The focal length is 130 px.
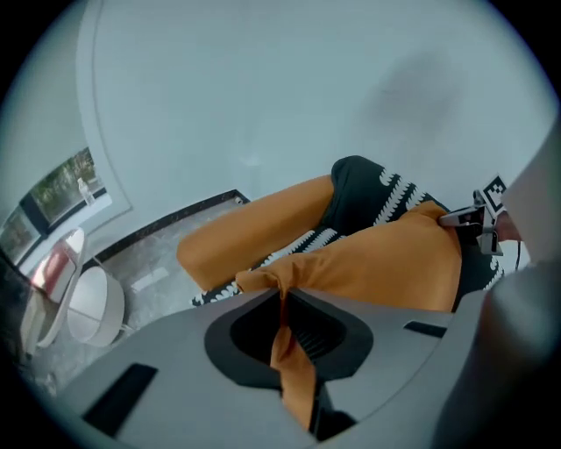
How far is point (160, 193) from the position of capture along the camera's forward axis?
28.75 inches

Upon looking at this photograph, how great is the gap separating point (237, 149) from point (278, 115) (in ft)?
1.589

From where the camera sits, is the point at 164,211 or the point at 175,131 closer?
the point at 175,131

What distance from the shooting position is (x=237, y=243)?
0.288 m

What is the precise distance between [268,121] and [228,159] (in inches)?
17.86

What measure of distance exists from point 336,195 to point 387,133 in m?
0.322

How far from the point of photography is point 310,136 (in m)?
0.584

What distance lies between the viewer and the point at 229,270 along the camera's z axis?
0.994 feet

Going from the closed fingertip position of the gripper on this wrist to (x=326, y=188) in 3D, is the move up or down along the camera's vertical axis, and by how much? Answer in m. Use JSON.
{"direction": "up", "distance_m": 0.198}

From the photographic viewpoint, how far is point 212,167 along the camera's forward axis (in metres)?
0.913

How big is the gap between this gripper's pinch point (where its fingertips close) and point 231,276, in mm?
263

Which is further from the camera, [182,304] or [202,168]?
[202,168]

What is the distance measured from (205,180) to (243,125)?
1.677 ft

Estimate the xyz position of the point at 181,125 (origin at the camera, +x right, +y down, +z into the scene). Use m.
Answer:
(-0.625, -0.621, 0.589)

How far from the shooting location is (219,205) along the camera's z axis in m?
1.131

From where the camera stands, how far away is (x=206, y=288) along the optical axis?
28.1cm

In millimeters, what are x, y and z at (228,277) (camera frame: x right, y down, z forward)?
(-137, 132, 310)

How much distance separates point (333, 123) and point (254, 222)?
22.00 inches

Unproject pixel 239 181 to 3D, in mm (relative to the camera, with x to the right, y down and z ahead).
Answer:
(-388, -395, 1137)

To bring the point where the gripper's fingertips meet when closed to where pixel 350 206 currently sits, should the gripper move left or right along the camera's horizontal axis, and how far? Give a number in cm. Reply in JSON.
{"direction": "right", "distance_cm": 26.5}

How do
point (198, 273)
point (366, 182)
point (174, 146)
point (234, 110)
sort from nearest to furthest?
point (198, 273) < point (366, 182) < point (174, 146) < point (234, 110)

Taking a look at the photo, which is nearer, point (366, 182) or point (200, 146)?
point (366, 182)

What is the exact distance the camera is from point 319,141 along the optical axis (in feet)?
1.865

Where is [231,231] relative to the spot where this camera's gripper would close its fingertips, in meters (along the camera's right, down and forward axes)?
(-0.121, -0.041, 0.173)

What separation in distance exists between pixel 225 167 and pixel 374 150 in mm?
1024

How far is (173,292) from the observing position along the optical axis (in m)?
0.582

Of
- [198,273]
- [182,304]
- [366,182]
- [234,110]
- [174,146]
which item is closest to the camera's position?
[198,273]
